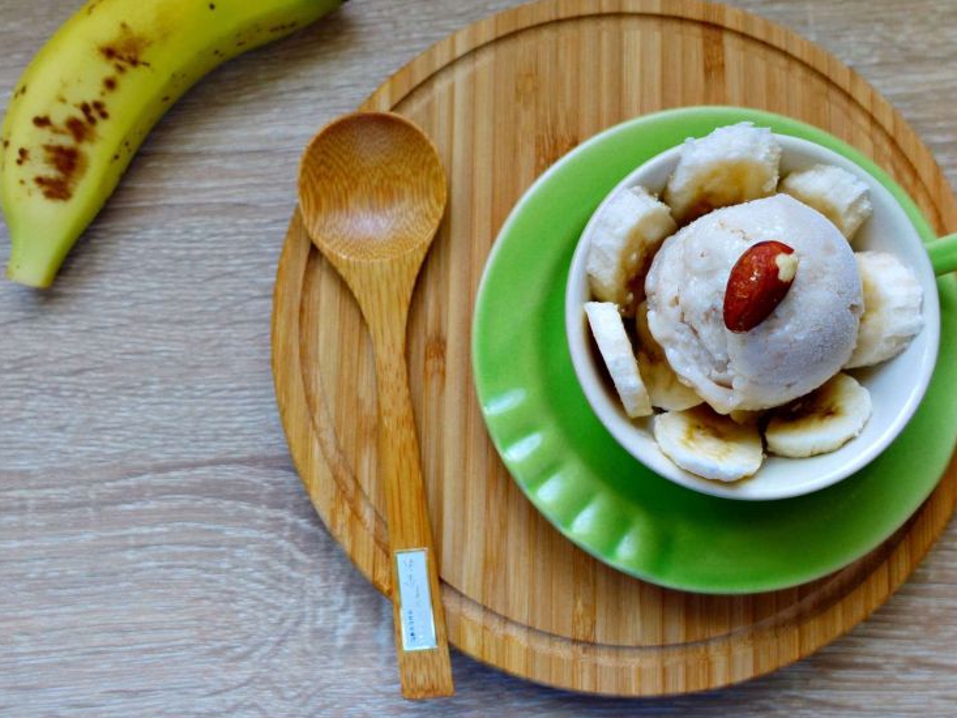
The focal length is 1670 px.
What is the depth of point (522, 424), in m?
0.486
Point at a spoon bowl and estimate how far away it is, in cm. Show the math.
Location: (372, 187)
Opposite edges: (338, 119), (404, 253)
Span in the image = √((404 - 338)² + (253 - 119)²) = 149 px
Physical span ≈ 4.6 cm
Distance = focal length × physical span / span in the image = 1670 × 4.6 / 149 = 51.6 cm
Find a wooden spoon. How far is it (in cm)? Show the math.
Location: (381, 270)
Opposite edges: (362, 114), (430, 695)
Span in the image = √((430 - 362)² + (695 - 114)²) = 585 px
Physical span ≈ 17.7 cm
Distance = focal length × physical span / span in the image = 1670 × 17.7 / 585 = 50.5 cm
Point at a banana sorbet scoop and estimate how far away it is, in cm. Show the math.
Location: (782, 334)
Opposite edges: (652, 332), (859, 281)
Span in the image = √((859 - 652)² + (332 - 281)²) = 213 px
Physical span ≈ 5.7 cm
Distance = focal length × physical span / span in the image = 1670 × 5.7 / 213 = 44.7 cm
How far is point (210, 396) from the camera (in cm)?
53.2
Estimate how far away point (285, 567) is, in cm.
52.6
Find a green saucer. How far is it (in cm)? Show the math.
Location: (614, 475)
Opposite edges: (494, 247), (866, 551)
Span in the image = √((866 - 494)² + (551 - 247)²) = 480 px
Physical span ≈ 14.0 cm
Distance = focal length × physical span / span in the image = 1670 × 14.0 / 480 = 48.7 cm
